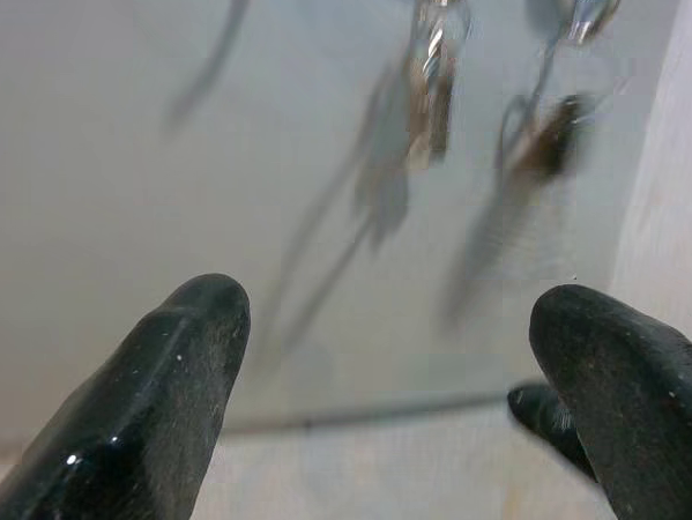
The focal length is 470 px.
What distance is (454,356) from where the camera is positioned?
0.209m

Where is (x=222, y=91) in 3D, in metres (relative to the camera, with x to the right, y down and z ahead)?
(-0.039, -0.053, 0.149)

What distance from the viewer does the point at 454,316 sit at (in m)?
0.203

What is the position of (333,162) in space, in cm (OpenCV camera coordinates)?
(-0.4, -3.5, 16.7)

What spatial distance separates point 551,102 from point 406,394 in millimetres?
138

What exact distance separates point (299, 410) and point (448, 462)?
3.38 inches

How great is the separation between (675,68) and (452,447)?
205 mm

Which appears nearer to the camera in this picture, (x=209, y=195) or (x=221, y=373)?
(x=221, y=373)

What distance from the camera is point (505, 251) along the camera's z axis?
0.665ft

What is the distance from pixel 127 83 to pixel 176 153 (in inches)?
0.91

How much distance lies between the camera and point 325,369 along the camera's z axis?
188 mm

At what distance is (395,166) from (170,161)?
7.8 centimetres

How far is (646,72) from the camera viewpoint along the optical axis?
0.672 feet

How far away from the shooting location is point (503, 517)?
9.86 inches

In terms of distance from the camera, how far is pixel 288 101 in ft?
0.513

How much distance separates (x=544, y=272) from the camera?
0.213 meters

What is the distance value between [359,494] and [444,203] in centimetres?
13.5

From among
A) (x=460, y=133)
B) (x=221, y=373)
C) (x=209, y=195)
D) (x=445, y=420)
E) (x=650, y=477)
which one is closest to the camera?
(x=650, y=477)

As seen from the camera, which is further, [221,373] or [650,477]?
[221,373]

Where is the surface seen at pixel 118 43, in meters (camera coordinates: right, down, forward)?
(-0.065, -0.062, 0.136)

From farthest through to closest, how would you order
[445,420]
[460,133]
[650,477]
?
[445,420]
[460,133]
[650,477]

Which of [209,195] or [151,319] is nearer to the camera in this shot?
[151,319]

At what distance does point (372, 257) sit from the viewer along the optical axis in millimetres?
182
